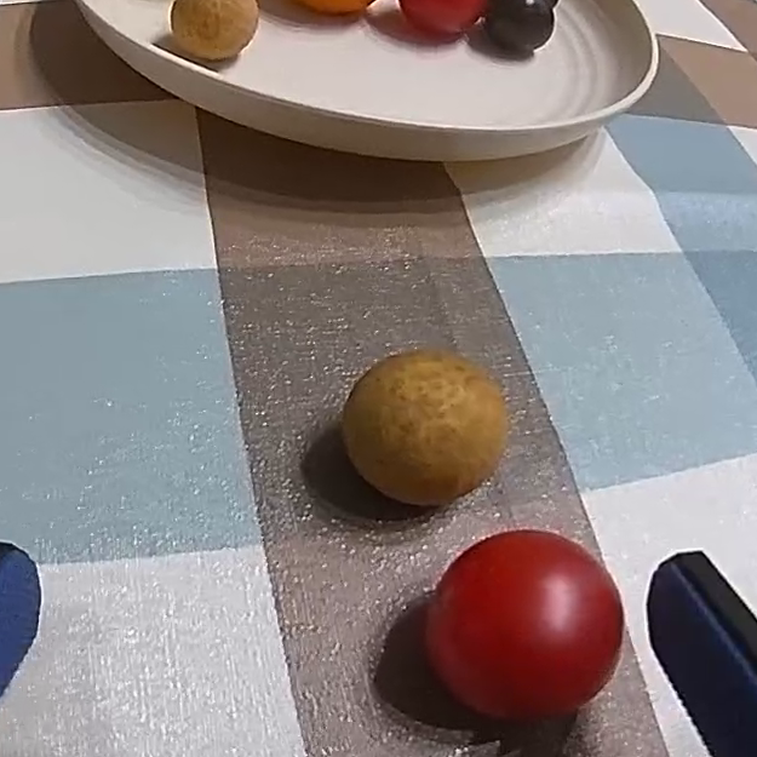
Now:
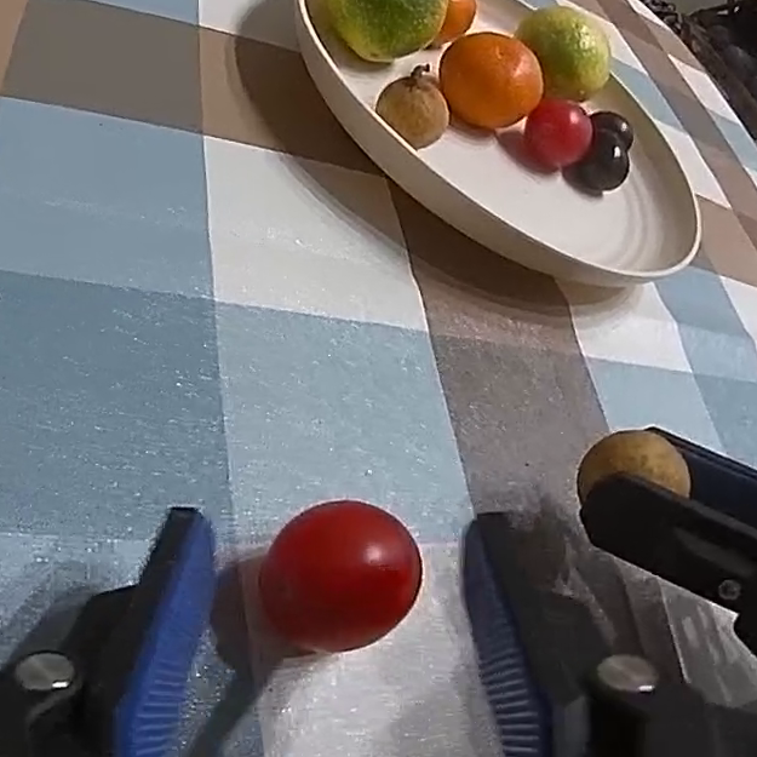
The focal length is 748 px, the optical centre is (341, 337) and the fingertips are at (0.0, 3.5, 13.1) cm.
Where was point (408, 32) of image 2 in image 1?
out of view
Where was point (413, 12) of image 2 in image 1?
out of view
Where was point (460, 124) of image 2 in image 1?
[313, 17]
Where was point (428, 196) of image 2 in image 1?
[225, 107]
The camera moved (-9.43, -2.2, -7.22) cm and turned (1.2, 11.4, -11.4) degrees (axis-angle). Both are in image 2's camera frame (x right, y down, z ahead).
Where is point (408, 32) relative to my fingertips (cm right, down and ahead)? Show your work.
Match in image 1: out of view, so can't triangulate
Depth by eye ≈ 30.8 cm
Right of the camera ≈ 2.9 cm
Down from the camera ≈ -13.4 cm
From the fingertips = (right, down, depth) − fingertips = (2.9, -13.4, 30.8) − (0.0, 3.5, 13.1) = (2.9, -16.9, 17.7) cm
Would the fingertips close on that exact spot? no
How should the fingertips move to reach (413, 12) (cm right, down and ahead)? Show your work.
Match in image 1: out of view, so can't triangulate
Depth by eye ≈ 30.2 cm
Right of the camera ≈ 3.1 cm
Down from the camera ≈ -14.1 cm
From the fingertips = (right, down, depth) − fingertips = (3.1, -14.1, 30.2) − (0.0, 3.5, 13.1) = (3.1, -17.6, 17.1) cm
Would the fingertips close on that exact spot? no
